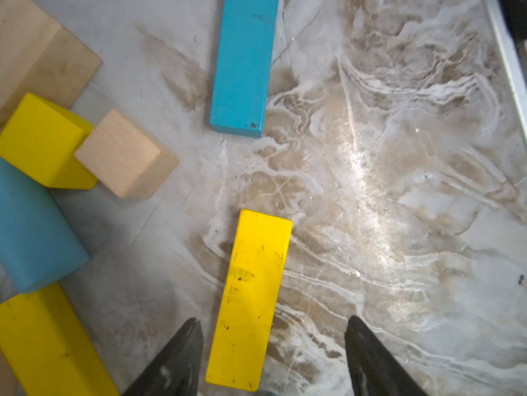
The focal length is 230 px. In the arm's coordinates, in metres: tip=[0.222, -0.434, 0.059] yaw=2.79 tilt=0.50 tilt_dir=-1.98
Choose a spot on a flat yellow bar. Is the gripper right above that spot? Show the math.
Flat yellow bar: pixel (256, 287)
Spot straight below the gripper: (273, 299)
Gap right in the image ≈ -0.010 m
Gap up in the image ≈ 0.006 m
Image right, in the arm's axes = (cos(yaw), sin(yaw)) = (cos(2.79), sin(2.79)) = (-0.939, 0.344)
Image up, in the arm's axes = (-sin(yaw), cos(yaw)) = (-0.344, -0.939)
Move = gap right × image right + gap up × image up = -0.010 × (-0.939, 0.344) + 0.006 × (-0.344, -0.939) = (0.007, -0.009) m
Target = tip + move = (0.222, -0.434) + (0.007, -0.009) = (0.229, -0.443) m
Distance to move = √(0.007² + (-0.009)²) = 0.011 m
Lined up (within 0.02 m)? 0.011 < 0.02, so yes
